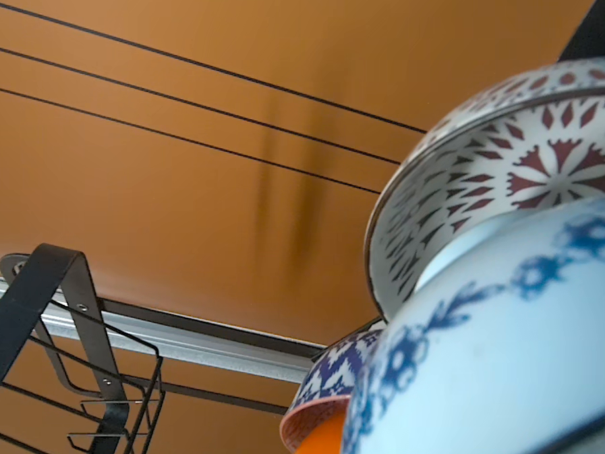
When you look at this picture and think about how far things are from the camera, which would you say is nearer, point [467, 378] or point [262, 375]? Answer in a sentence.
In this photo, of point [467, 378] and point [262, 375], the one closer to the camera is point [467, 378].

Work out how far point [32, 28] is from point [33, 212]. Give it in mm. Answer in a sentence.
Point [32, 28] and point [33, 212] are 225 mm apart.

Work out how far point [334, 21] is from the camera's viewpoint. Give it in mm. Answer in a sentence.
As far as I can tell, point [334, 21] is 279 mm from the camera.

In this image, is point [402, 250] over 200 mm away from the camera? Answer yes or no.
no

nearer the camera? point [32, 28] or point [33, 212]
Answer in a sentence.
Of point [32, 28] and point [33, 212], the shallower in depth is point [32, 28].

